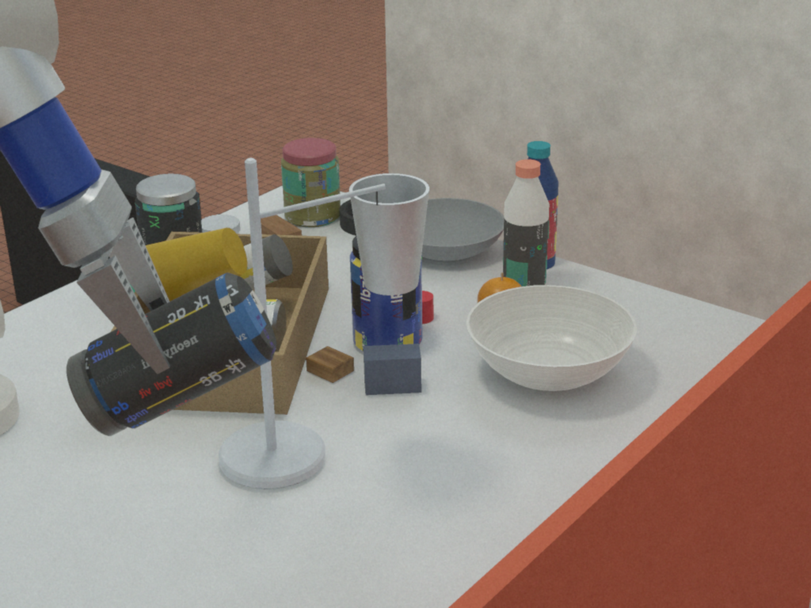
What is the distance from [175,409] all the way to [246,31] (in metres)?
4.273

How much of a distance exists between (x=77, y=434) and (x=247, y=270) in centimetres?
29.9

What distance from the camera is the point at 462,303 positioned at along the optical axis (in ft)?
5.430

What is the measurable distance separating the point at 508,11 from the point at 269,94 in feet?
9.573

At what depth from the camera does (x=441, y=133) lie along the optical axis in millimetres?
2125

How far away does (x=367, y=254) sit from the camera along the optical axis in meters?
1.276

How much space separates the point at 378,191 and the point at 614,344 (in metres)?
0.365

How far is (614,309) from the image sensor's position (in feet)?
4.982

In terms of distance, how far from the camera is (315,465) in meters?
1.326

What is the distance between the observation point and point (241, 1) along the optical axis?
19.464 feet

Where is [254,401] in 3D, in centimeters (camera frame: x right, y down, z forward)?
(-16.4, 10.6, 142.8)

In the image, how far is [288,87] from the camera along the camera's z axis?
4849mm

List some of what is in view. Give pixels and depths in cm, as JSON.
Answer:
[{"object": "bowl", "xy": [459, 228], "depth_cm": 183.4}, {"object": "cup", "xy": [390, 231], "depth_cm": 125.1}]

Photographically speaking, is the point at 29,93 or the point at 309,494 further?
the point at 309,494

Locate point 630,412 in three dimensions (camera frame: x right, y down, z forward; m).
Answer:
(0.243, 0.118, 1.426)

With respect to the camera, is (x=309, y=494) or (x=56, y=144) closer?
(x=56, y=144)

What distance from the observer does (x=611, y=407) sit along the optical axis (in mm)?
1436

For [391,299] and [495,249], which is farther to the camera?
[495,249]
